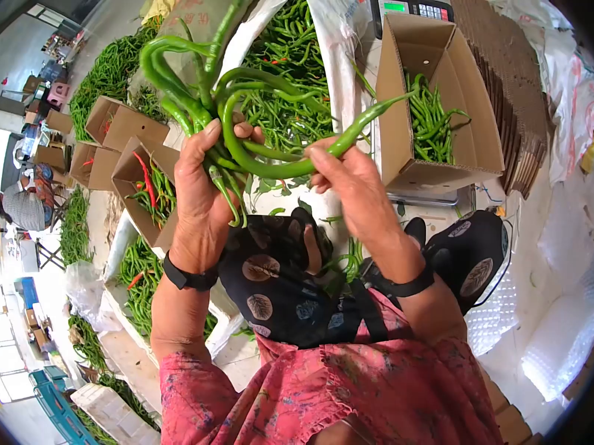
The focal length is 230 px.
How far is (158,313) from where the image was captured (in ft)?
0.830

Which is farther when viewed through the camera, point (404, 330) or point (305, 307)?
point (305, 307)

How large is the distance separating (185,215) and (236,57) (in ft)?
2.080

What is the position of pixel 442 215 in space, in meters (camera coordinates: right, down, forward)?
(0.504, -0.016, 0.675)

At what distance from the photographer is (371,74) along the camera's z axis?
72.3cm

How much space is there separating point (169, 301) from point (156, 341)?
0.078m

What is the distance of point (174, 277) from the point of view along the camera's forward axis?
23.8 cm

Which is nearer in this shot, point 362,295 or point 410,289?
point 410,289

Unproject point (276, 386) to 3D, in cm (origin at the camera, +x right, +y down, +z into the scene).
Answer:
(-2.2, 21.8, 24.5)

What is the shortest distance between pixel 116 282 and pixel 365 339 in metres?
1.062

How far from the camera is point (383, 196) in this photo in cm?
22.3

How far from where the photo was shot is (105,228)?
990 millimetres

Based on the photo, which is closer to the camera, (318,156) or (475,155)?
(318,156)

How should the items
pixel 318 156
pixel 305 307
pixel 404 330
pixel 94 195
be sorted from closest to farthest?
1. pixel 318 156
2. pixel 404 330
3. pixel 305 307
4. pixel 94 195

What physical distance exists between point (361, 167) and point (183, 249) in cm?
21.3

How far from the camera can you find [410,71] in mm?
480

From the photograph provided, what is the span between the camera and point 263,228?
37.8 cm

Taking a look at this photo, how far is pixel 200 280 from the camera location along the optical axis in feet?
0.834

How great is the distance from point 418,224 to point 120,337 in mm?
1554

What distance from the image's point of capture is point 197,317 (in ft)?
0.892

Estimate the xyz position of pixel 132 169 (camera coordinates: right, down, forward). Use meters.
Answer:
(-0.627, -0.196, 0.690)

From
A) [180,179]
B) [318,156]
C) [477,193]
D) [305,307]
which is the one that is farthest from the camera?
[477,193]

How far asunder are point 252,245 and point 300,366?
19.4 centimetres
